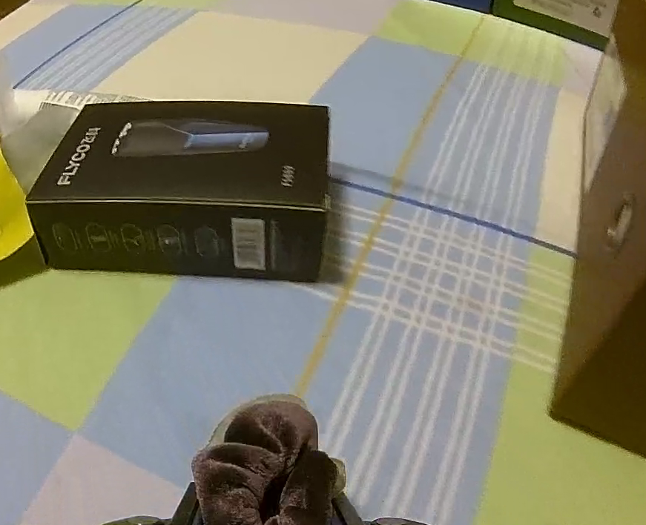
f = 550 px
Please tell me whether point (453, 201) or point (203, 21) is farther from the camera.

point (203, 21)

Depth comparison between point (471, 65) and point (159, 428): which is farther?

point (471, 65)

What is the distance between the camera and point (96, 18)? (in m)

0.429 meters

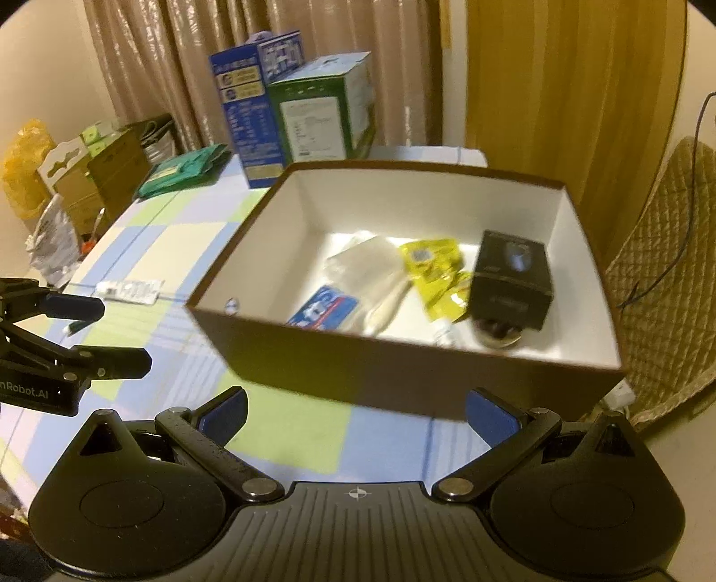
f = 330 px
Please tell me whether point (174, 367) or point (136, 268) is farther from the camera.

point (136, 268)

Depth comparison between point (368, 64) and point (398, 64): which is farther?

point (398, 64)

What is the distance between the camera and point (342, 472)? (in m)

0.276 meters

